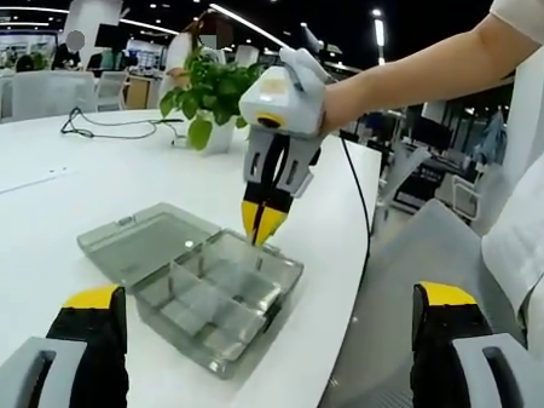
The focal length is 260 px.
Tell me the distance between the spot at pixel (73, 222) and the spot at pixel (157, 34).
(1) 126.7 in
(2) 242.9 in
(2)
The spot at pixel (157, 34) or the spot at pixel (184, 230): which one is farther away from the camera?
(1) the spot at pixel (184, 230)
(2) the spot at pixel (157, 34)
(2)
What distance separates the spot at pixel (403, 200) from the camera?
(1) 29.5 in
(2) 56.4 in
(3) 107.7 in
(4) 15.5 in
(3)
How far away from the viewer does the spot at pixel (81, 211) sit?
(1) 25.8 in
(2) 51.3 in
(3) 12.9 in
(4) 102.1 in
(3)
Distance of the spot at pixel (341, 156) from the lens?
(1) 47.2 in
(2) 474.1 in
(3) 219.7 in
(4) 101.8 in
(1)
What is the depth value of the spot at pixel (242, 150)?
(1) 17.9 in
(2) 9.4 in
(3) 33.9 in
(3)
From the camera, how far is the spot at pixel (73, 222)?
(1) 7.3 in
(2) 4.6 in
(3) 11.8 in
(3)
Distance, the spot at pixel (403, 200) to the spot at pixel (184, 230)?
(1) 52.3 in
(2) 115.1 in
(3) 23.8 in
(2)
